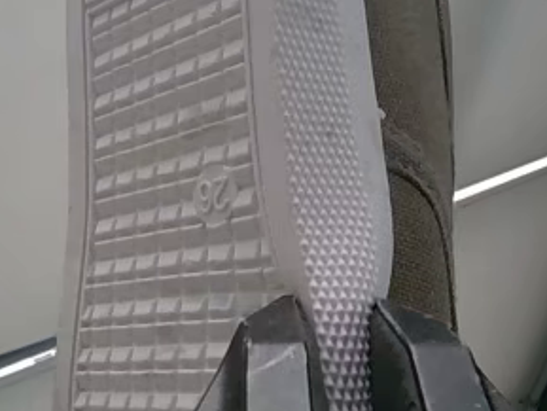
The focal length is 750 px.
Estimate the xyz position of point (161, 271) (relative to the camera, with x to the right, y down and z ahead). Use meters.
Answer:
(-0.019, 0.011, 0.127)

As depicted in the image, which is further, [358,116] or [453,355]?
[358,116]

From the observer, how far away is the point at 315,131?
0.360 ft

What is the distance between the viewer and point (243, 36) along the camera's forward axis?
11.9 cm

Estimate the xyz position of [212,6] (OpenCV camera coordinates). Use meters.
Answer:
(-0.010, -0.032, 0.126)

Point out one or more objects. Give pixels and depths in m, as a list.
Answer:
- shoe [233,186]: 0.115 m

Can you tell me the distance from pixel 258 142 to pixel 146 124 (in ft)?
0.11

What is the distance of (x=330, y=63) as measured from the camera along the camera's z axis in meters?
0.12

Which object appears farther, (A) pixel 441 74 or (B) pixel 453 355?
(A) pixel 441 74

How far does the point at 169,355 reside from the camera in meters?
0.12

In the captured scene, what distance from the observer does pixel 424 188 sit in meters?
0.13

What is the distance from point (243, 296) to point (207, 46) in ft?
0.14

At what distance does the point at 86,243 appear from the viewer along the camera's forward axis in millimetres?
149

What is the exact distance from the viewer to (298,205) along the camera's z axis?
0.10 metres

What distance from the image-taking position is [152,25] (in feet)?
0.46

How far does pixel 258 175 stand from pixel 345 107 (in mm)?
16
